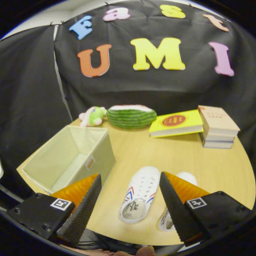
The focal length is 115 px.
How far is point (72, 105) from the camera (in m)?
1.023
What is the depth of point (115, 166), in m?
0.431
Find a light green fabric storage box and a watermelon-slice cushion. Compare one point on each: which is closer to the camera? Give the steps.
Light green fabric storage box: at (69, 158), depth ≈ 44.3 cm
Watermelon-slice cushion: at (131, 115), depth ≈ 59.6 cm
Compare the depths: 44.3 < 59.6
Closer: light green fabric storage box
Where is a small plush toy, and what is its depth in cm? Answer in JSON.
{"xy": [93, 116], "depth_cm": 68.3}
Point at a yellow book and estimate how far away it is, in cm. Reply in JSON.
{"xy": [175, 122], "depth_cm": 55.1}
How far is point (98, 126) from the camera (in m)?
0.764
